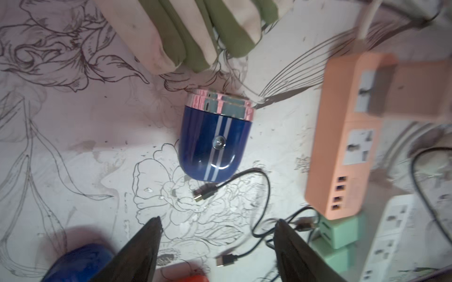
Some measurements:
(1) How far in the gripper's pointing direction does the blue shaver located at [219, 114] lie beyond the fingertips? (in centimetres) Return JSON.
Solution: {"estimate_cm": 5.0}
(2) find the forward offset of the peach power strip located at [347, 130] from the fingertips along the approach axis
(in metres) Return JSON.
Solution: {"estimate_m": 0.077}
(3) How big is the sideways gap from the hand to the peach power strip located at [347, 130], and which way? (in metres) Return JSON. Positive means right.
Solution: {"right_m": 0.125}
